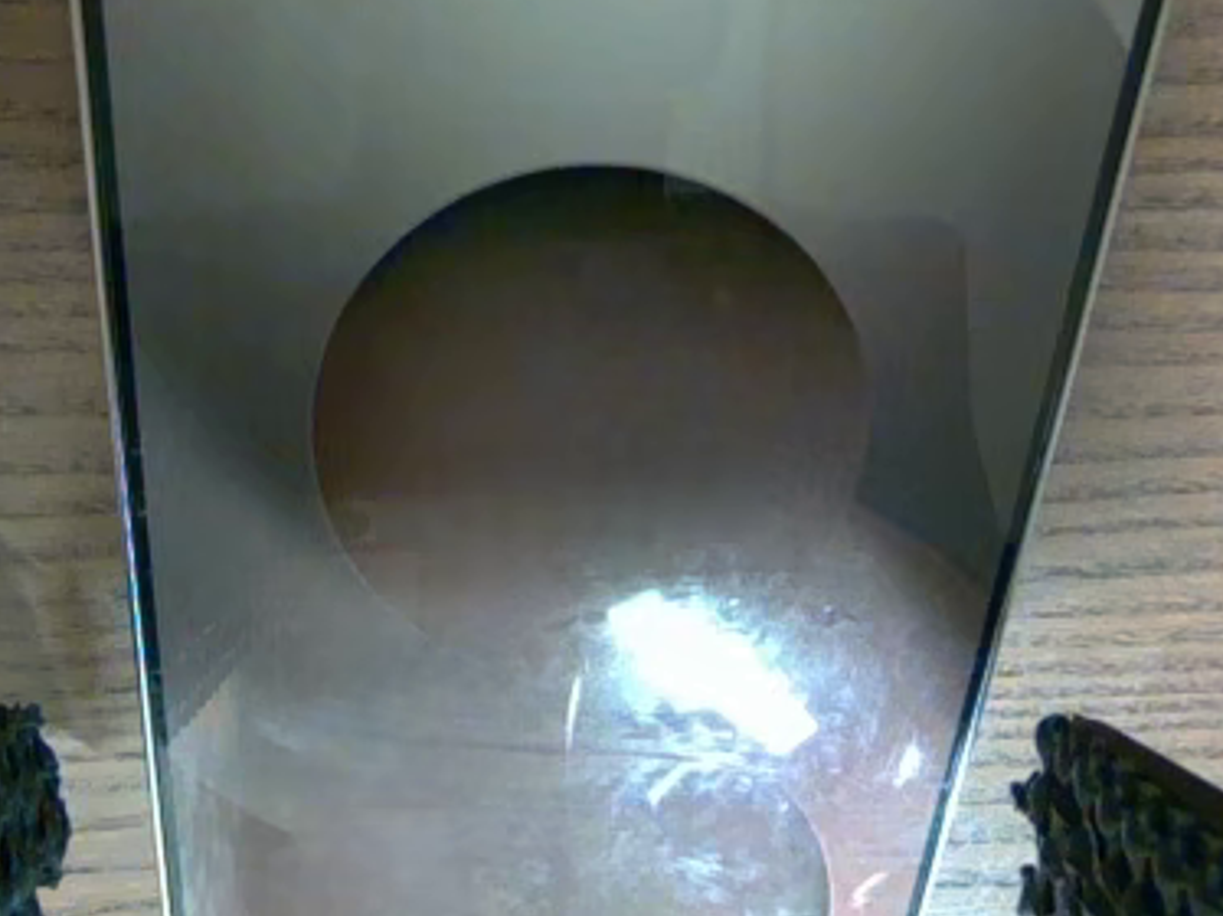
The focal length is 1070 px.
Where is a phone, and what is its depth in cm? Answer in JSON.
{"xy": [613, 106], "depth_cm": 8.5}
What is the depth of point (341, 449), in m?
0.094
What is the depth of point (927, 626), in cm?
10.6
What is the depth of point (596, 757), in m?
0.109
